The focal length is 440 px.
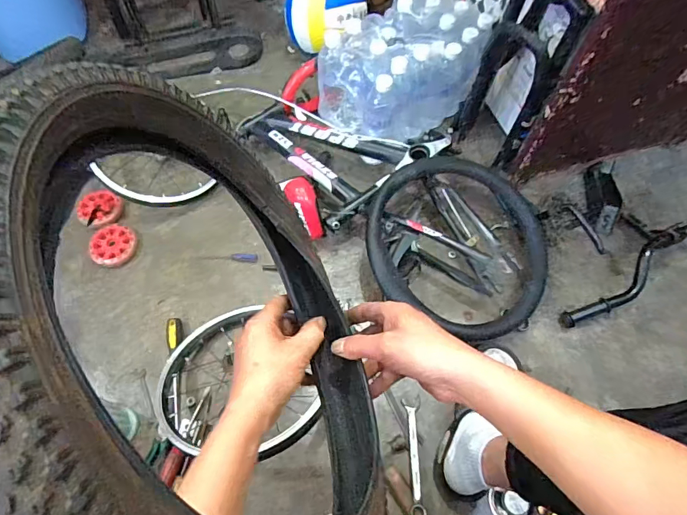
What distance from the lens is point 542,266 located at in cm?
91.4

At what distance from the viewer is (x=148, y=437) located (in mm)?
770

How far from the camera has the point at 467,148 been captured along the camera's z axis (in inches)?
42.37

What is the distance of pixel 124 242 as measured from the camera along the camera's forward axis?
941 mm

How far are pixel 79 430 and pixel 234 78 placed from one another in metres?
1.196

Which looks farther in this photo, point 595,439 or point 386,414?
point 386,414

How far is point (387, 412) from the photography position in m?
0.805

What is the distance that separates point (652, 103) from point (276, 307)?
0.934m

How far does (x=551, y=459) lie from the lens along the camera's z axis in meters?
0.328

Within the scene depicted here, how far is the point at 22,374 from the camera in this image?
0.130 meters

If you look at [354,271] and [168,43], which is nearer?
[354,271]

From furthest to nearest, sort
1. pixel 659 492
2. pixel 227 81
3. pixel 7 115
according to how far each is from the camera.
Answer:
pixel 227 81 > pixel 659 492 > pixel 7 115

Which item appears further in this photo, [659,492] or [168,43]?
[168,43]

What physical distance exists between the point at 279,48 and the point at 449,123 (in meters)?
0.504

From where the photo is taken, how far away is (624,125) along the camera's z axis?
983 millimetres

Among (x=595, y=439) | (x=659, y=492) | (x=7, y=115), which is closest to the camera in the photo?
(x=7, y=115)

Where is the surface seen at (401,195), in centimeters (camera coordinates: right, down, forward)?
(12.7, -13.7, 100.8)

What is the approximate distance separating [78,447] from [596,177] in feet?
3.806

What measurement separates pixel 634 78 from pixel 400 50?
17.90 inches

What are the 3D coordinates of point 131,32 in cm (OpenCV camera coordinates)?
(-57.7, -60.9, 119.8)

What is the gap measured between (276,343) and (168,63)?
1037 mm

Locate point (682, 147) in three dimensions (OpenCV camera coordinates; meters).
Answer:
(0.756, -0.244, 1.047)

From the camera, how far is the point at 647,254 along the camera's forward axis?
88.9 cm
